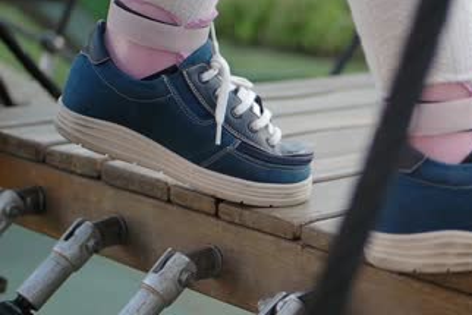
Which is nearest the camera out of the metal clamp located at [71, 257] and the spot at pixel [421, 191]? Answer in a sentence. The spot at pixel [421, 191] is in front.
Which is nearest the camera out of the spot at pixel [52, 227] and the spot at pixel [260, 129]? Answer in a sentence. The spot at pixel [260, 129] is in front.
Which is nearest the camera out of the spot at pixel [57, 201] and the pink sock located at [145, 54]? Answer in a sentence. The pink sock located at [145, 54] is in front.
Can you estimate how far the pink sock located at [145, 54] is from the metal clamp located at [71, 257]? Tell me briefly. Approximately 0.7 feet.
